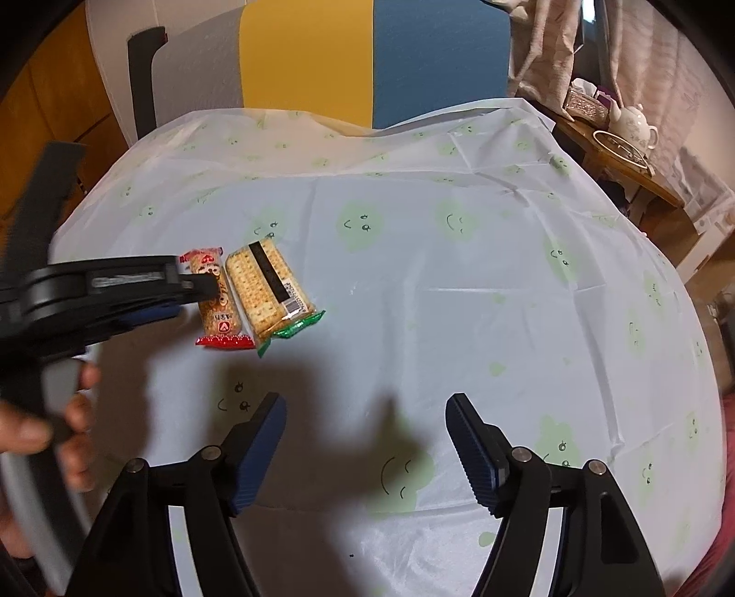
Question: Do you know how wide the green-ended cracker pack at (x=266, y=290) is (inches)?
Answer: Approximately 2.0 inches.

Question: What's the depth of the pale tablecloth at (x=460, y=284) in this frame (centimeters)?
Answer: Approximately 23.4 centimeters.

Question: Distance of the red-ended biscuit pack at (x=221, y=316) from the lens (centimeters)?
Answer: Approximately 19.5 centimeters.

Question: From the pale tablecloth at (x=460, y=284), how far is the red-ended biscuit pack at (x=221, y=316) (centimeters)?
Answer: Approximately 19.8 centimeters.

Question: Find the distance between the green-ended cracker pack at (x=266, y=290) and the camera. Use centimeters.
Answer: Approximately 21.4 centimeters.

